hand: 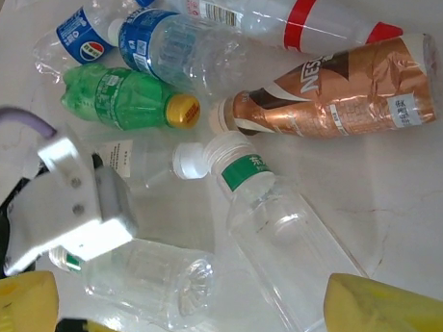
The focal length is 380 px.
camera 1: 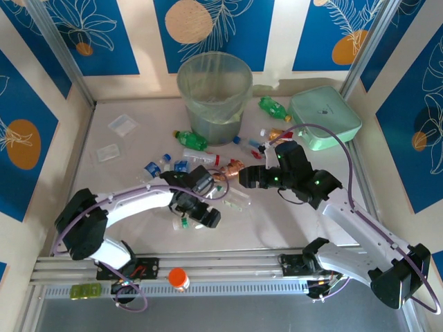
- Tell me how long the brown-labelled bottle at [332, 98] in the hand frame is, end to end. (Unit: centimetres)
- 14.9 centimetres
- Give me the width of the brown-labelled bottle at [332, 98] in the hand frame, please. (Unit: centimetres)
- 5.3 centimetres
